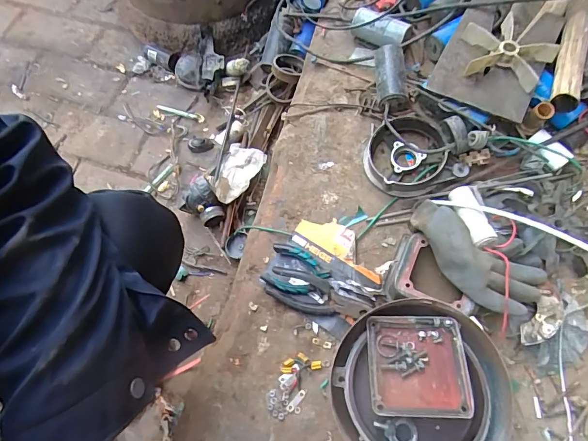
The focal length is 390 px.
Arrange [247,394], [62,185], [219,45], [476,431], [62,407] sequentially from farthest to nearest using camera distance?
[219,45]
[247,394]
[476,431]
[62,185]
[62,407]

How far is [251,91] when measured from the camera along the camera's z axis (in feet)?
3.094

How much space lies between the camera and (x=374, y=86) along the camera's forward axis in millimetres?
696

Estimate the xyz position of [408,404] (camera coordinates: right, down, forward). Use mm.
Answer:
(129, 208, 438)

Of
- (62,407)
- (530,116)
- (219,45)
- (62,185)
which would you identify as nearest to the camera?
(62,407)

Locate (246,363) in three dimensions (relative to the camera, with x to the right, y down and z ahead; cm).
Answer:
(-6.7, 20.2, 54.6)

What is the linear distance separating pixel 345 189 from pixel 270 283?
199 mm

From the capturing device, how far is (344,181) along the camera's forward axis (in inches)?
25.33

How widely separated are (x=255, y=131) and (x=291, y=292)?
43.4 cm

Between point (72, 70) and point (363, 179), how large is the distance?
0.869 meters

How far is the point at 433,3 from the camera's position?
71.7 centimetres

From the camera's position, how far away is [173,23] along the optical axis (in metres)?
0.954

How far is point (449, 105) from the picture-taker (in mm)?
599

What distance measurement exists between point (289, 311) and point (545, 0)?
0.660 m

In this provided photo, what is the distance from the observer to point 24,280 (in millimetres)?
249

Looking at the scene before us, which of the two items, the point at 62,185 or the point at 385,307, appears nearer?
the point at 62,185

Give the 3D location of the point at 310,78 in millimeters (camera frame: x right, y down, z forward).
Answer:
(32, -276, 755)

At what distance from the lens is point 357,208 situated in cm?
62.1

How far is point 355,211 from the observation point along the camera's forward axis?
62.0 centimetres

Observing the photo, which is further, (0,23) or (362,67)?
(0,23)

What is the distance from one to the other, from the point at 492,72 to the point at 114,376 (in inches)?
25.47

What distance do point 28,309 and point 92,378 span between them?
0.060m

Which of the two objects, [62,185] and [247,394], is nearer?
[62,185]
